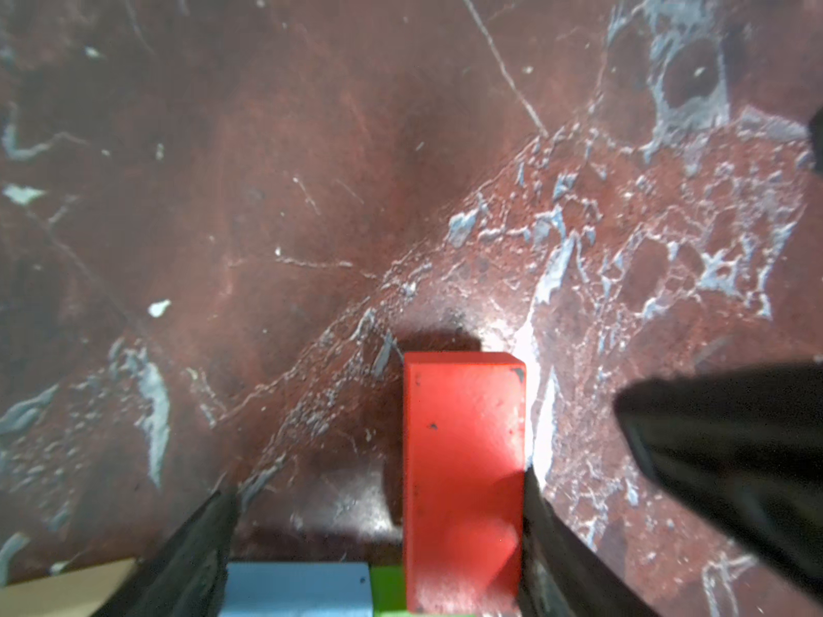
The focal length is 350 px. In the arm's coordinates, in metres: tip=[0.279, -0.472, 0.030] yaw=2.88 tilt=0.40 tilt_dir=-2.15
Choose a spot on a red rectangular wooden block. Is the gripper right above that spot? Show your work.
Red rectangular wooden block: pixel (463, 454)
Where the gripper would land: (367, 480)
Offset right in the picture ≈ 0.021 m
Offset up in the picture ≈ 0.018 m
Picture right, in the arm's axes = (cos(yaw), sin(yaw)) = (cos(2.88), sin(2.88)) = (-0.966, 0.259)
Picture up, in the arm's axes = (-sin(yaw), cos(yaw)) = (-0.259, -0.966)
Move = offset right × picture right + offset up × picture up = 0.021 × (-0.966, 0.259) + 0.018 × (-0.259, -0.966) = (-0.025, -0.012) m
Target = tip + move = (0.279, -0.472) + (-0.025, -0.012) = (0.254, -0.484) m
Distance to move = √((-0.025)² + (-0.012)²) = 0.028 m
Lined up (within 0.02 m)? 0.028 ≥ 0.02, so no
